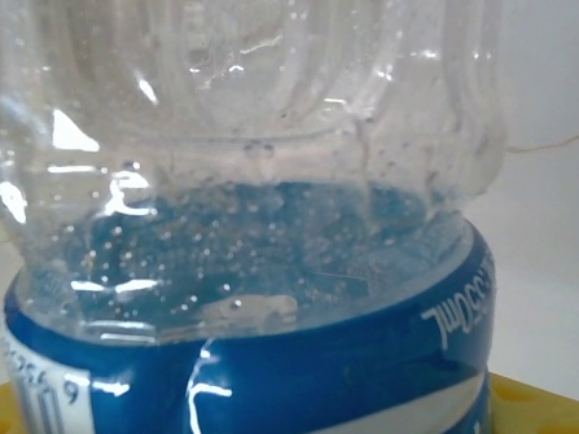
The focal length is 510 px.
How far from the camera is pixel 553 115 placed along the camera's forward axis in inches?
9.79

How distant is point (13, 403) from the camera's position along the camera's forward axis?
0.235ft

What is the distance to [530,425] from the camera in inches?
2.80

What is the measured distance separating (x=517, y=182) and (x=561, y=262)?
43mm

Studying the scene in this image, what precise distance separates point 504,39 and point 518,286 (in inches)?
5.35

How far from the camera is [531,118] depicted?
0.254 meters

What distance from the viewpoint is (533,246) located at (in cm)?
23.4

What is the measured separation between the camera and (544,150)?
9.66 inches

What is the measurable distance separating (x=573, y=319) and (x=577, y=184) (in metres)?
0.061

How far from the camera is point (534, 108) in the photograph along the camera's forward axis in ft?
0.837

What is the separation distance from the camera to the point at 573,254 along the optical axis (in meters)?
0.224

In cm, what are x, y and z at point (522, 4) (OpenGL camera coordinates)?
(12.6, 11.5, -27.8)

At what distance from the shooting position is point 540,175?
242mm

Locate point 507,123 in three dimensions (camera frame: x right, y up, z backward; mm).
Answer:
(110, 47, -261)

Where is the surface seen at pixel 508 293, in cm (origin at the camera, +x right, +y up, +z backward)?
(9.8, -3.4, -23.2)

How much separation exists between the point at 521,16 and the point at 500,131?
0.223 feet
